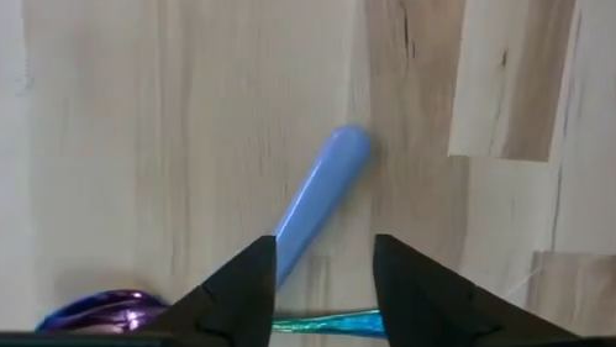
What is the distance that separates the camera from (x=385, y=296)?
3.68 inches

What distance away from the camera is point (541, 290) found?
0.182 metres

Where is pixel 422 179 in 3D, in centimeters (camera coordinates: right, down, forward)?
(4.9, 0.3, 17.3)

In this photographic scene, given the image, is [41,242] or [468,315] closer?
[468,315]

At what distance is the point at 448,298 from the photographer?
0.070 meters

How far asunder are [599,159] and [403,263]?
5.49 inches

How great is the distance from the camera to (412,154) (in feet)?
0.563

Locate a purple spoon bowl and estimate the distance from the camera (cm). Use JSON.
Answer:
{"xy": [99, 311], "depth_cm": 17.0}

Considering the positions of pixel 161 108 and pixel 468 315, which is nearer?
pixel 468 315

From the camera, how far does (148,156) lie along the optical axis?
16.8 cm

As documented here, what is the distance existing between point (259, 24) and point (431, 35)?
0.070m

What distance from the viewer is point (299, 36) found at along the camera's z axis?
0.164 m

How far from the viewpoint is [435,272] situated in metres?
0.081

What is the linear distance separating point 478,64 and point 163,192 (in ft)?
0.467

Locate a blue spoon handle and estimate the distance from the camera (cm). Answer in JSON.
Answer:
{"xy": [317, 192], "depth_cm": 17.1}

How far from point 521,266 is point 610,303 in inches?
1.81

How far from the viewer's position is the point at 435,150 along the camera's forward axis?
0.564ft

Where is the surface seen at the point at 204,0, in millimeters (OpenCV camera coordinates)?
(-42, -69, 161)

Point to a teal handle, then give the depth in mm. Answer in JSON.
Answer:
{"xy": [327, 321], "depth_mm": 180}
